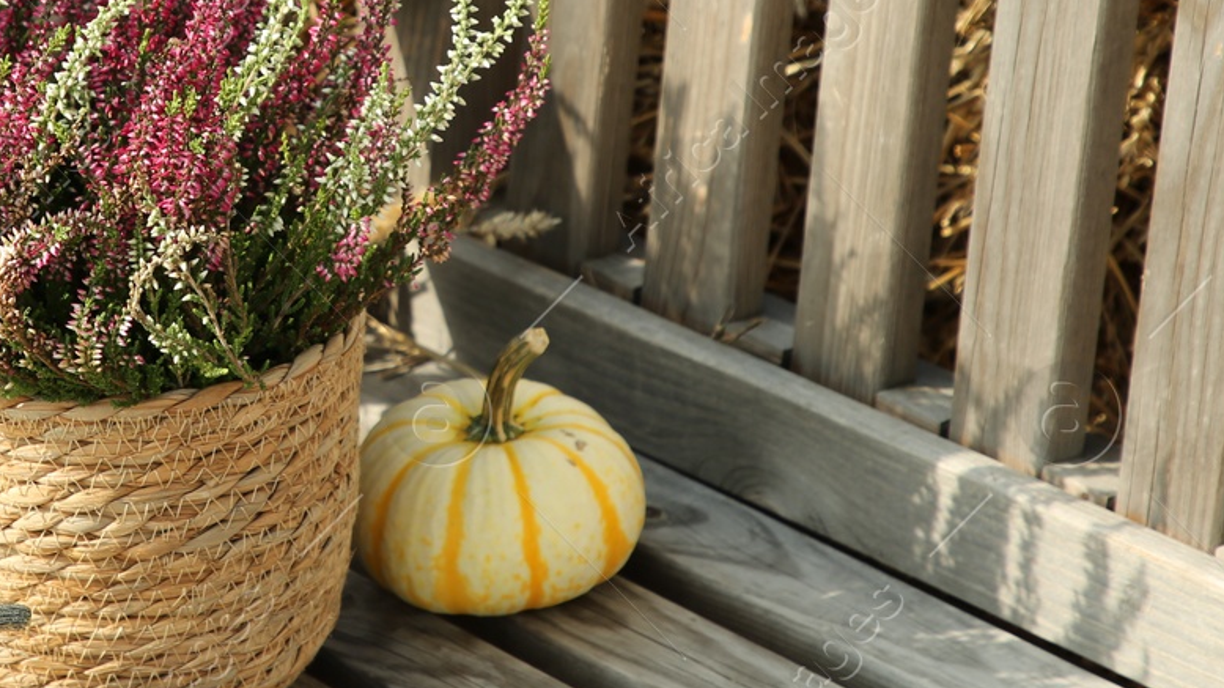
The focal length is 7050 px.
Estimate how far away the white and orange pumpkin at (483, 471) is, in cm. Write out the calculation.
Edges: (366, 569), (612, 426)
Real size ≈ 8.9 cm
Apparent size = √((612 - 366)² + (569 - 426)²) = 285 px
Distance from the camera = focal length · real size / apparent size = 7050 · 8.9 / 285 = 220.2 cm
